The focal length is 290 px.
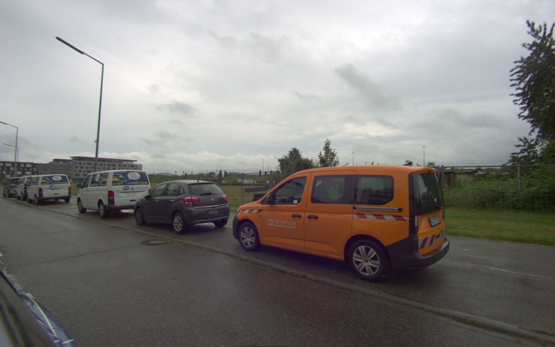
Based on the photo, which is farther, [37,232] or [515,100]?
[515,100]

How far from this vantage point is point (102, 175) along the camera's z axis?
12.3 metres

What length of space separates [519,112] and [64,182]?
3294cm

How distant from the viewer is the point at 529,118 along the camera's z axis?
19614 mm

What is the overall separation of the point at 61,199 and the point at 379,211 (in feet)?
72.8

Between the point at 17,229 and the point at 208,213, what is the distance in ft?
20.3

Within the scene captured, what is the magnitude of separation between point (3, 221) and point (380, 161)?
14359 millimetres

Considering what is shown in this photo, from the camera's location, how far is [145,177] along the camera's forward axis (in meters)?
12.8

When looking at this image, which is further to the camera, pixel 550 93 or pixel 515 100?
pixel 515 100

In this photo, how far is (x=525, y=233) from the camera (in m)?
7.04

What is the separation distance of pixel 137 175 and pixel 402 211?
37.6 ft

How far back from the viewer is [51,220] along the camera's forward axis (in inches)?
467

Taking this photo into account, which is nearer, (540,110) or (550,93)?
(550,93)

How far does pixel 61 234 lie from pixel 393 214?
8829 mm

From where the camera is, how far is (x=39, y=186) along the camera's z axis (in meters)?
18.9

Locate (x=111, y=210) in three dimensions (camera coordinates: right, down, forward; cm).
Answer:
(-653, 150, 1166)

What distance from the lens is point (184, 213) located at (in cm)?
808

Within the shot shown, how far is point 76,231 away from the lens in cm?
886

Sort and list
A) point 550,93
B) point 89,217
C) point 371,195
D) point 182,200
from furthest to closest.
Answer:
point 550,93
point 89,217
point 182,200
point 371,195

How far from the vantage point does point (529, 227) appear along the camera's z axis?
821 centimetres

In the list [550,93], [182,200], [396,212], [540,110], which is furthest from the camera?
[540,110]

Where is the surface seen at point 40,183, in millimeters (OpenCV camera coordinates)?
(-15311, 719, 18952)

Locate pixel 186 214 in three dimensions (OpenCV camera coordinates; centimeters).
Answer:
(-243, 113, 805)
